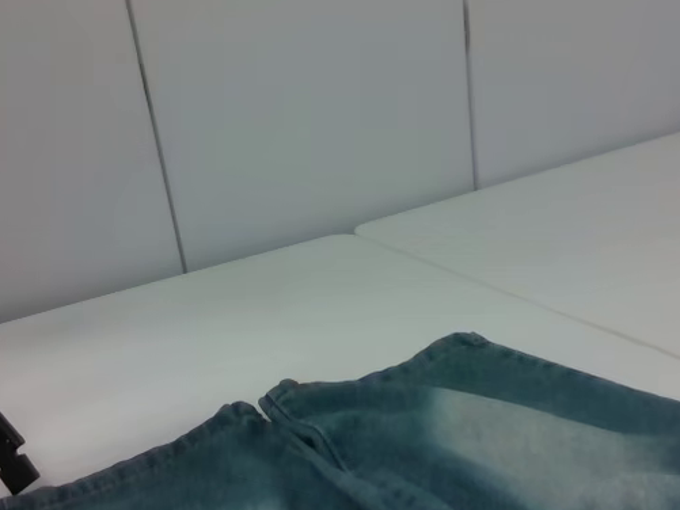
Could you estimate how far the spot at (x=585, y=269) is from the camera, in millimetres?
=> approx. 751 millimetres
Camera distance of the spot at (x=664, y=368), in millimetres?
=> approx. 561 millimetres
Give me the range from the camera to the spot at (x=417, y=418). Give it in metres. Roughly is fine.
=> approx. 0.50 metres
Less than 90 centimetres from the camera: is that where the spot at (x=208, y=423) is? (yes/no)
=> yes
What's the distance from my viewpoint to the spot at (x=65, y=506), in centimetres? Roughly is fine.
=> approx. 48 centimetres
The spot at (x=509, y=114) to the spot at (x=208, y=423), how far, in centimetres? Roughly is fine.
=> approx. 67 centimetres
